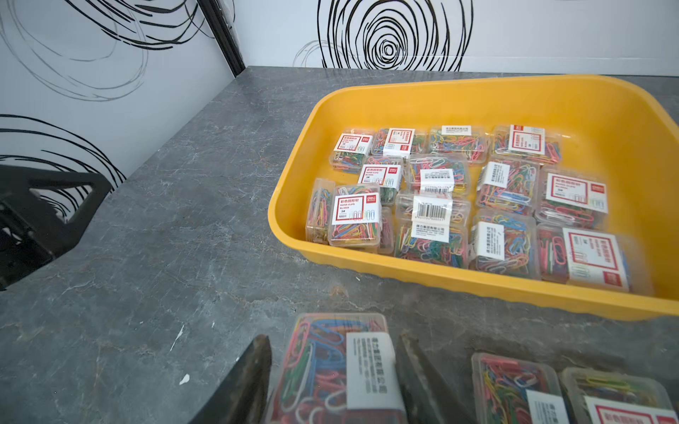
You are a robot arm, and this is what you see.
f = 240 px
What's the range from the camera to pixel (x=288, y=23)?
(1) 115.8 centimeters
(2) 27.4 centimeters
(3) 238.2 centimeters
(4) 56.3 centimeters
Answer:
4
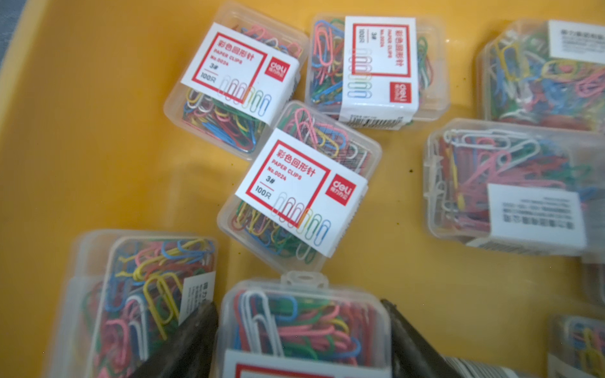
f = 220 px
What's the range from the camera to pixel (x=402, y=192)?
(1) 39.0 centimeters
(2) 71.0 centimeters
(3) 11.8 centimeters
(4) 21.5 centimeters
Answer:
3
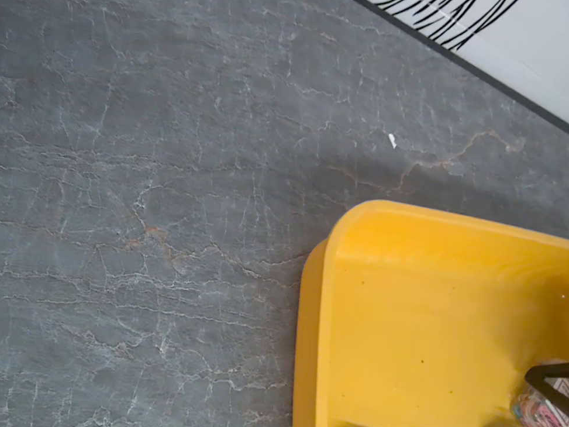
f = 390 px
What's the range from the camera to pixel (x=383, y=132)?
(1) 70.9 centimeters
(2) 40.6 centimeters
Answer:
2
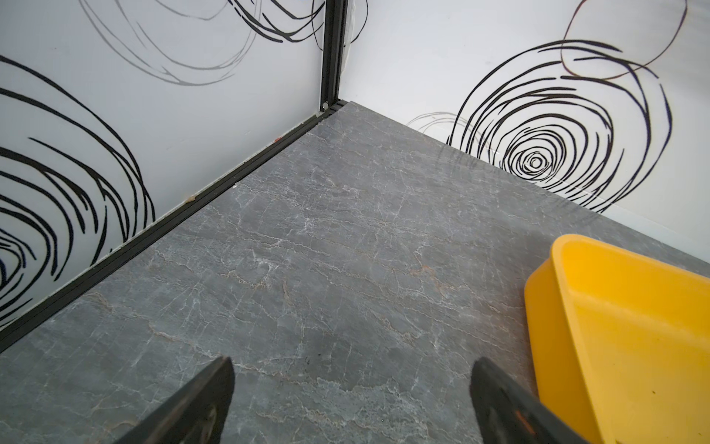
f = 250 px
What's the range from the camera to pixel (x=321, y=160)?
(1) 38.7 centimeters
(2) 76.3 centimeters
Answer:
1
